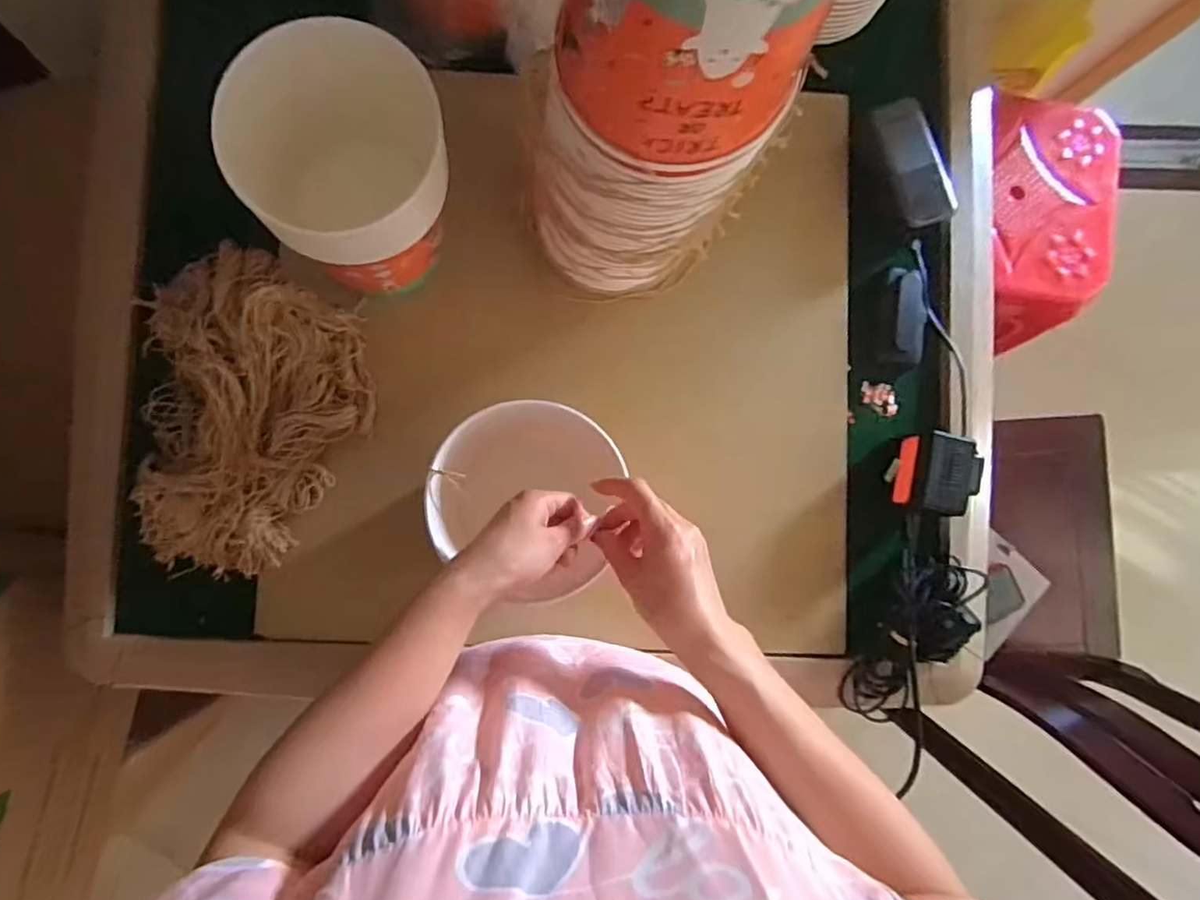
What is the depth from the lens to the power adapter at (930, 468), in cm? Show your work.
Edges: (887, 475), (982, 475)
True size across the line of sight ≈ 9.4 cm
Apparent size = 982 - 887 = 95 px
Focal length ≈ 610 px
Distance from the camera = focal length · true size / apparent size = 610 · 9.4 / 95 = 60.4 cm
